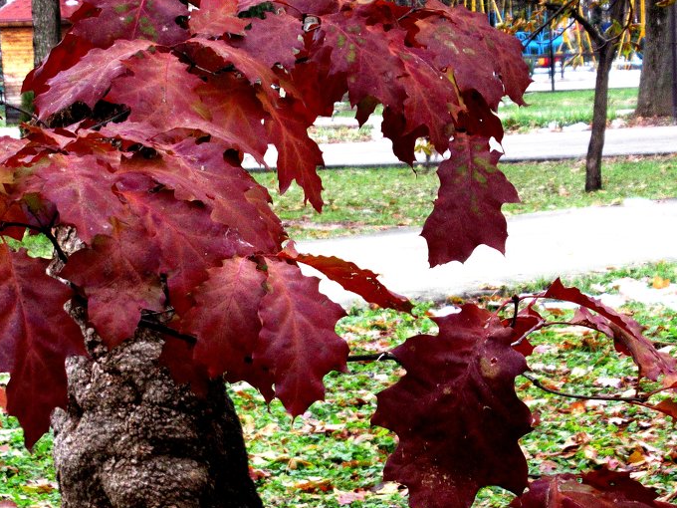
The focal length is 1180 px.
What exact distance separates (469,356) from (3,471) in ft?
14.6

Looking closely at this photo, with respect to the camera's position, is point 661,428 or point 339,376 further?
point 339,376

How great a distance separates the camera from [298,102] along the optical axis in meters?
1.80

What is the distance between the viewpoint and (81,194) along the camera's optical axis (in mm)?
1334

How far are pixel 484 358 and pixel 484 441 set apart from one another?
0.35 feet

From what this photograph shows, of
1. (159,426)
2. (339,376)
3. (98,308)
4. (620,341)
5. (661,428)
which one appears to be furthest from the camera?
(339,376)

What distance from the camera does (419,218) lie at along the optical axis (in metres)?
12.4

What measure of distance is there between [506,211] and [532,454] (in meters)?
7.19

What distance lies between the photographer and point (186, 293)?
1.40m

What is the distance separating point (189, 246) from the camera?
139 centimetres

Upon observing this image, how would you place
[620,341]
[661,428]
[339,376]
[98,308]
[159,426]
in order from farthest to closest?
[339,376] → [661,428] → [159,426] → [620,341] → [98,308]

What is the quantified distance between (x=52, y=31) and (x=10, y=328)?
39.3 feet

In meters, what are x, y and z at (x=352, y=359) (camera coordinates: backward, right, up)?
(-1.79, 0.02, -0.16)

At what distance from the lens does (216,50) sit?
168 cm

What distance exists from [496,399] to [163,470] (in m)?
2.93

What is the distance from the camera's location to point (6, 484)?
17.5 feet

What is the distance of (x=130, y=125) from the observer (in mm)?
1558

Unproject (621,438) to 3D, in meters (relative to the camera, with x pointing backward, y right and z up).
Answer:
(-5.50, 1.32, -0.86)

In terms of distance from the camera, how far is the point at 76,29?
1882 mm

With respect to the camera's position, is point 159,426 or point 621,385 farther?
point 621,385

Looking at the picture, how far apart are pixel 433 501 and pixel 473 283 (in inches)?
279

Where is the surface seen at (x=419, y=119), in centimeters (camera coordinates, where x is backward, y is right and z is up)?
(-170, 12, 19)

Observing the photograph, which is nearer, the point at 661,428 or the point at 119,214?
the point at 119,214
